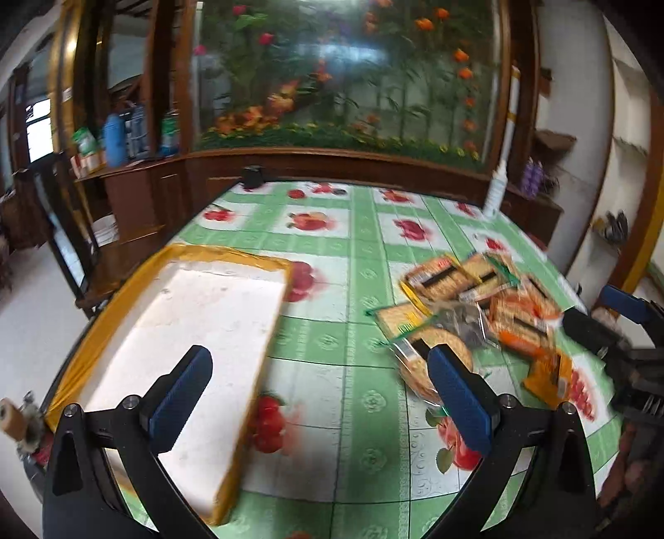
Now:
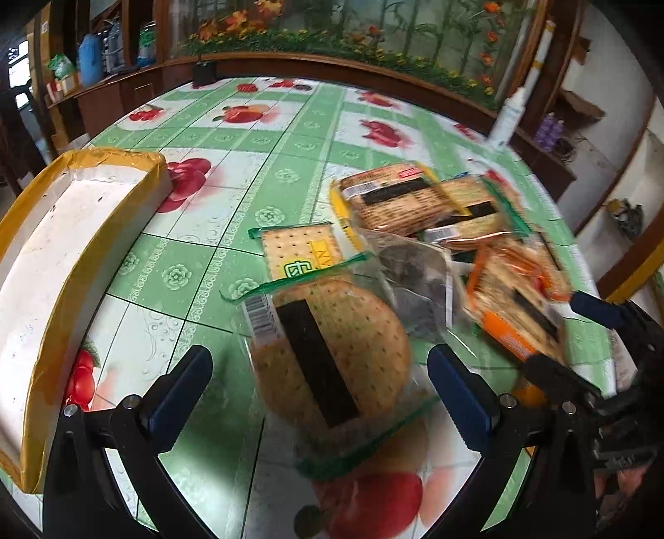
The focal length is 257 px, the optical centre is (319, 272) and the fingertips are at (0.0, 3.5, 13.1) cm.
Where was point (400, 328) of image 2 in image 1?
[463, 344]
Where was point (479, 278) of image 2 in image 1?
[494, 314]
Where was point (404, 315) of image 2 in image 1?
[464, 338]
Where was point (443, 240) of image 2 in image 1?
[471, 300]
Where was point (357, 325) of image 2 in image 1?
[446, 344]
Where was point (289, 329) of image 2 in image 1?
[418, 351]
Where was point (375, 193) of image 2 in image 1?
[429, 280]
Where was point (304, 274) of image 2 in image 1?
[410, 330]
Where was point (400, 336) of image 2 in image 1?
[464, 347]
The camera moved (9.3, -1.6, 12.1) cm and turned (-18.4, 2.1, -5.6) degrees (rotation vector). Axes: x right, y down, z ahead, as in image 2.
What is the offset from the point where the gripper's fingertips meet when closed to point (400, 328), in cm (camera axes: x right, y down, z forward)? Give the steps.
Match in image 1: (463, 344)
Lens distortion: too large to triangulate
Estimated depth ~ 12.0 cm
Right of the camera ~ 4.0 cm
Down from the camera ~ 2.8 cm
Offset = (right, down, depth) - fingertips = (4.0, 2.8, 12.0) - (0.0, 3.5, 13.1) = (4.0, -0.7, -1.1) cm
Between the fingers? maybe
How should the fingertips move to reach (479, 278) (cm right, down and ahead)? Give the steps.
Match in image 1: (494, 314)
Lens distortion: too large to triangulate
Estimated depth ~ 14.2 cm
Right of the camera ~ 10.3 cm
Down from the camera ~ 0.4 cm
Offset = (right, down, depth) - fingertips = (10.3, 0.4, 14.2) - (0.0, 3.5, 13.1) = (10.3, -3.1, 1.1) cm
Between the fingers? no
